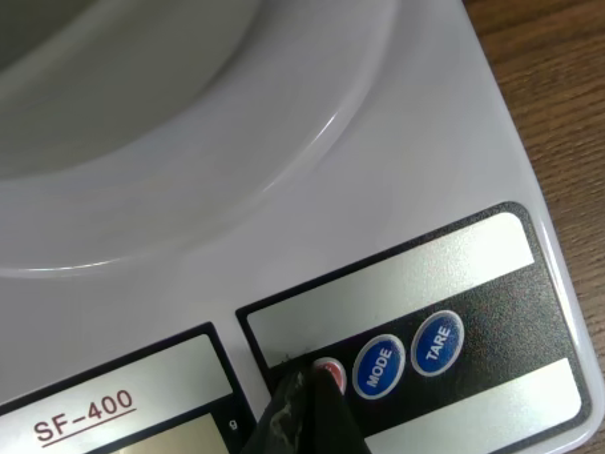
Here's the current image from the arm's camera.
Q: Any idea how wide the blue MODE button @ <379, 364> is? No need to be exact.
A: Roughly 1 cm.
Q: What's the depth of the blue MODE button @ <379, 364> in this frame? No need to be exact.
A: Estimated at 10 cm.
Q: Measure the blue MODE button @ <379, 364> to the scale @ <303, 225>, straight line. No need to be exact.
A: They're about 4 cm apart.
